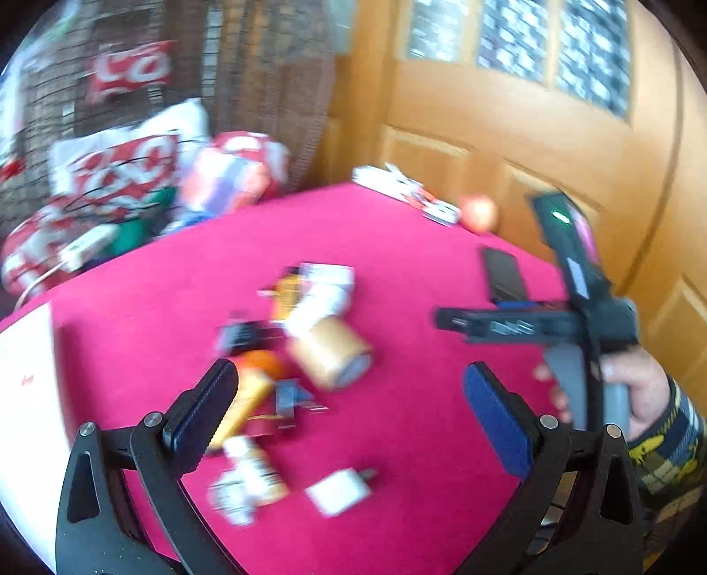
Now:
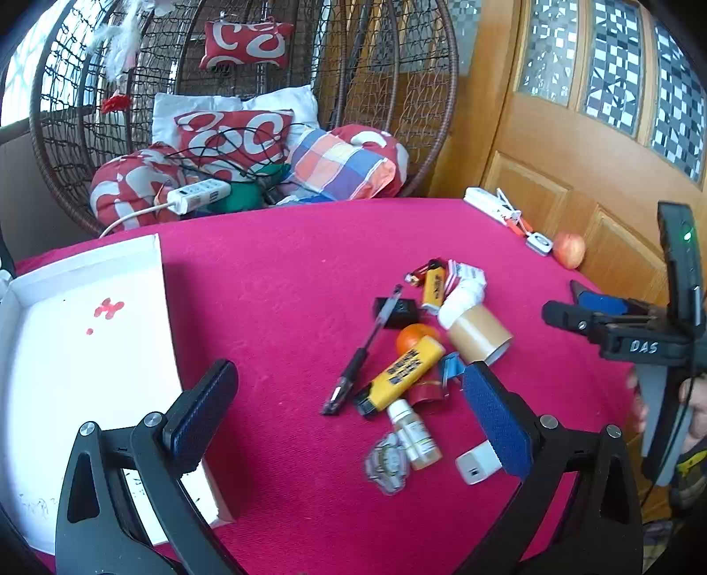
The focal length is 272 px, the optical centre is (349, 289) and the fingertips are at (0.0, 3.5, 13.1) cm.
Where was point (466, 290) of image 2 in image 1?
[318, 299]
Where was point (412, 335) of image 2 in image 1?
[248, 366]
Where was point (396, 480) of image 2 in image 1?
[240, 516]
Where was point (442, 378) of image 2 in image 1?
[275, 411]
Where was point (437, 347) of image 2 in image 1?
[261, 380]
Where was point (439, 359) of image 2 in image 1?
[270, 391]
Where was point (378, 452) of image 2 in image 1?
[214, 491]
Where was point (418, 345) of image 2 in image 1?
[246, 379]
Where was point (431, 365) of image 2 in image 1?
[260, 398]
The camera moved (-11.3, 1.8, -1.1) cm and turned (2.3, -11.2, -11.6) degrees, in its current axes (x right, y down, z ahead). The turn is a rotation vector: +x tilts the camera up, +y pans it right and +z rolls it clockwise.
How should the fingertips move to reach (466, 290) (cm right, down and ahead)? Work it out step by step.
Match in image 1: (318, 299)
Lens distortion: too large to triangulate
Depth by eye ≈ 28.8 cm
Right of the camera ≈ 13.3 cm
Down from the camera ≈ 0.1 cm
Offset = (right, down, depth) - fingertips = (13.3, 0.1, 28.8) - (0.0, 3.5, 13.1) = (13.3, -3.4, 15.7) cm
Between the fingers? no
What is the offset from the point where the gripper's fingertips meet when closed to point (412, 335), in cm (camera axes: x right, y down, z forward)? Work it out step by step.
Match in image 1: (248, 366)
Lens distortion: too large to triangulate
Depth by eye ≈ 23.2 cm
Right of the camera ≈ 5.6 cm
Down from the camera ≈ 4.1 cm
Offset = (right, down, depth) - fingertips = (5.6, 4.1, 23.2) - (0.0, 3.5, 13.1) = (5.6, 0.6, 10.1) cm
Between the fingers? no
